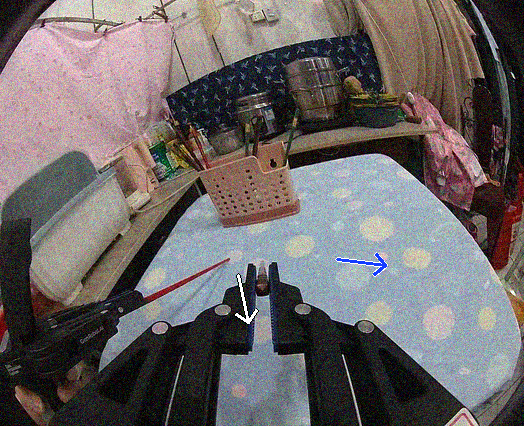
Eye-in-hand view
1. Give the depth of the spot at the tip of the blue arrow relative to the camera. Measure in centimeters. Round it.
24
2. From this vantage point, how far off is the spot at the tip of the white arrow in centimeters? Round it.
7
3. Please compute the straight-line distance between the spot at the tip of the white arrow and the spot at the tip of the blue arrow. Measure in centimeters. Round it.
25
